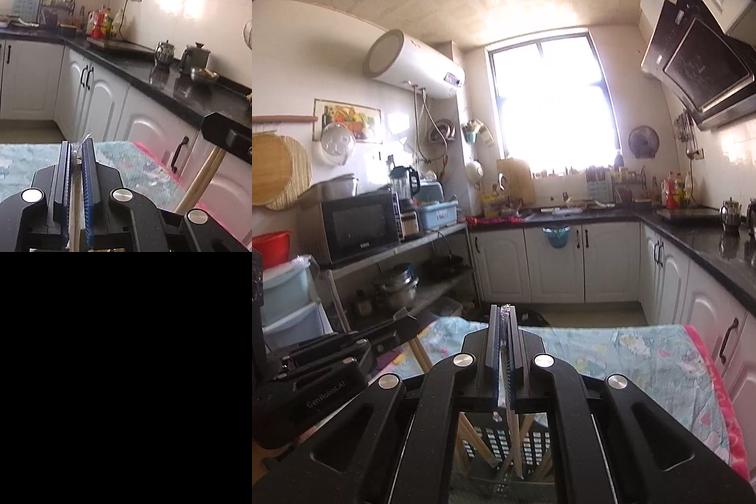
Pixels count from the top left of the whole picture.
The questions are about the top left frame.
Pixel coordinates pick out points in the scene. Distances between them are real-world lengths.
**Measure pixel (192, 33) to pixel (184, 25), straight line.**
about 0.09 metres

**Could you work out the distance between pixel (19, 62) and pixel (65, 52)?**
about 0.32 metres

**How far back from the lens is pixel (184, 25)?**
about 1.38 metres

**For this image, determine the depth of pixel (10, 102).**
about 1.53 metres

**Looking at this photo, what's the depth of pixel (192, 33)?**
about 1.34 metres

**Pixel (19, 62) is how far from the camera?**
about 1.43 metres

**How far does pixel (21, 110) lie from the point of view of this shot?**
about 1.61 metres

